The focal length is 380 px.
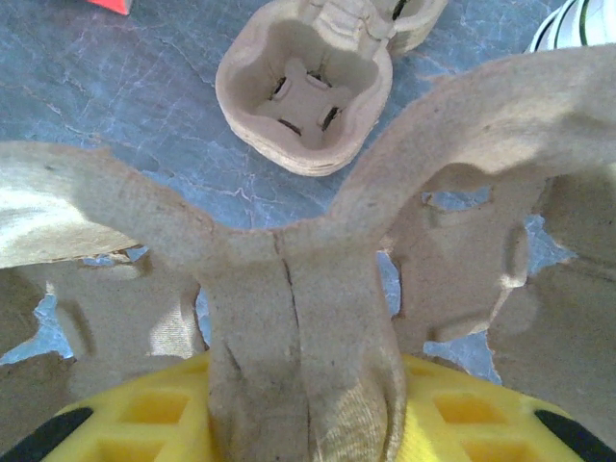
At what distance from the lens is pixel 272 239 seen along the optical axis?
0.224 ft

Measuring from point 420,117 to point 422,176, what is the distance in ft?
0.033

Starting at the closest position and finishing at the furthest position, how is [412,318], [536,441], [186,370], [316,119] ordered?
[536,441], [186,370], [412,318], [316,119]

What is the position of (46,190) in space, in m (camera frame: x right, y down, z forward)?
(-0.046, -0.007, 0.064)

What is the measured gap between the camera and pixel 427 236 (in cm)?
10.1

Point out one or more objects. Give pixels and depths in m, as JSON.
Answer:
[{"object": "carrier", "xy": [462, 126], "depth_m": 0.066}]

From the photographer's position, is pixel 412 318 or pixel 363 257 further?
pixel 412 318

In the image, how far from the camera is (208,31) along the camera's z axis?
0.317 metres

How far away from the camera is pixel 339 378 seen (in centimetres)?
6.6

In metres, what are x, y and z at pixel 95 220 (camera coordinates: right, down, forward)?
(-0.038, -0.001, 0.065)

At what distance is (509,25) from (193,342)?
37.5 centimetres

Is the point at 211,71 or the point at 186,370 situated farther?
the point at 211,71

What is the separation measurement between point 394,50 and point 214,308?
10.42 inches

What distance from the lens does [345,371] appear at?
0.216 feet

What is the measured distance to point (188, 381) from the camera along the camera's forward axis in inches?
2.89

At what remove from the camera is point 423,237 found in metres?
0.100

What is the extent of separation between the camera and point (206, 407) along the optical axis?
0.065 m

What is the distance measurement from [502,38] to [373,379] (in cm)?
36.4
